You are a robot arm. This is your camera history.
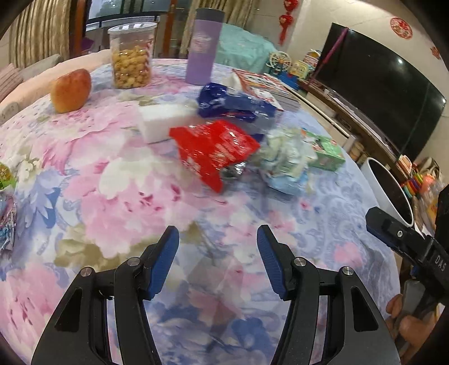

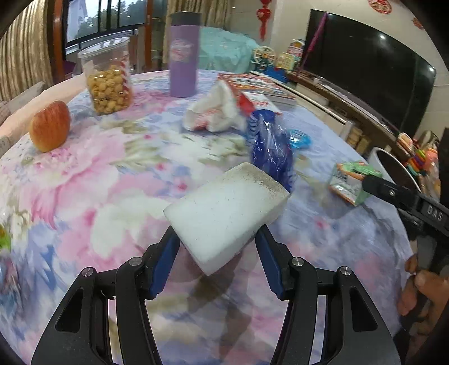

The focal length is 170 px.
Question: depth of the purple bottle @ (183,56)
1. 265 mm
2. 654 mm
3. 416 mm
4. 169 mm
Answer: 1

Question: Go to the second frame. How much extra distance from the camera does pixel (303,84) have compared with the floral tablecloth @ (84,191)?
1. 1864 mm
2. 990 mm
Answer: 2

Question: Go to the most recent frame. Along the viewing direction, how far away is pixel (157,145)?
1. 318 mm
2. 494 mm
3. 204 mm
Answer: 3

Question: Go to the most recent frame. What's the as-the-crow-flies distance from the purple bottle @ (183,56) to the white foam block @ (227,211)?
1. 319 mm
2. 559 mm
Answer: 1

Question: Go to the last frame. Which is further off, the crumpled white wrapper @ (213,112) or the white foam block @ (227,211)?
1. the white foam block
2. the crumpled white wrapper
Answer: 2

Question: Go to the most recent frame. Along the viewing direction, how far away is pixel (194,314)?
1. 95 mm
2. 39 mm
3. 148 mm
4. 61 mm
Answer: 1

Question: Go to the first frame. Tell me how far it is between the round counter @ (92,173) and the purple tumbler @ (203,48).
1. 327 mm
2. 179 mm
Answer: 1

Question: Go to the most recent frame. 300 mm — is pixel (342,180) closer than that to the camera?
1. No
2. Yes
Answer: 2

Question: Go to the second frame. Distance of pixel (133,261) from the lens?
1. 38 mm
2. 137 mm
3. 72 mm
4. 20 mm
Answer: 3

